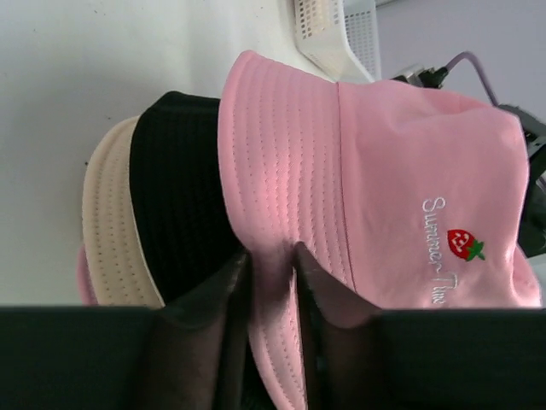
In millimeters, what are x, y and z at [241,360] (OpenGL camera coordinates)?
(-10, -51, -107)

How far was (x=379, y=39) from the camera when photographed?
0.862m

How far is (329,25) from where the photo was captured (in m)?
0.584

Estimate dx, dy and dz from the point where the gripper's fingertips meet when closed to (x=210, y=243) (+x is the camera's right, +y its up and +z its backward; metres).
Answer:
(-0.027, -0.001, -0.002)

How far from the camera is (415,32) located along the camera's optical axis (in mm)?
851

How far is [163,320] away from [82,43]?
28.3cm

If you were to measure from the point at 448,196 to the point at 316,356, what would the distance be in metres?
0.136

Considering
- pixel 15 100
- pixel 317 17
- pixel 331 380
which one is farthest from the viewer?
pixel 317 17

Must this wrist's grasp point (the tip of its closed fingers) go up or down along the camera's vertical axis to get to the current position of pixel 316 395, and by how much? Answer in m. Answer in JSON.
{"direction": "down", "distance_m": 0.031}

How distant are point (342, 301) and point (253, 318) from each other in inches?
2.28

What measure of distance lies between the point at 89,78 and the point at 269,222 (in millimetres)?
211

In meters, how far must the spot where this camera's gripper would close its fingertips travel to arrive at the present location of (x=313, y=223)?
0.023

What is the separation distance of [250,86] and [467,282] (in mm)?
149

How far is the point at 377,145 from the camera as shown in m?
0.177

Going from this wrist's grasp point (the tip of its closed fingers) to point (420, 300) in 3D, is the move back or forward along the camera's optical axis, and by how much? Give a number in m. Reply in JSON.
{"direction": "forward", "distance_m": 0.022}

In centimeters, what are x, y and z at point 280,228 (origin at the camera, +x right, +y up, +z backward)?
(0.3, -1.1, -14.0)

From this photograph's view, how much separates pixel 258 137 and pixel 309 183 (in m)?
0.033

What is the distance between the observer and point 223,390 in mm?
75

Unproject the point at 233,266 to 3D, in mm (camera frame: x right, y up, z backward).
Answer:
(-14, -21, -113)

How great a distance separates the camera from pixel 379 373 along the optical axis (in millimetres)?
42

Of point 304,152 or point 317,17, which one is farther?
point 317,17

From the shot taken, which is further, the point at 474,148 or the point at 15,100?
the point at 15,100

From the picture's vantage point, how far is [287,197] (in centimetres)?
14.8

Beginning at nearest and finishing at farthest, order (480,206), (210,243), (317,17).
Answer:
1. (210,243)
2. (480,206)
3. (317,17)

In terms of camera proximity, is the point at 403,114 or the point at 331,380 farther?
the point at 403,114

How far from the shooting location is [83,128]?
249mm

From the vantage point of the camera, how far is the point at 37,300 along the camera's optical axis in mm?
213
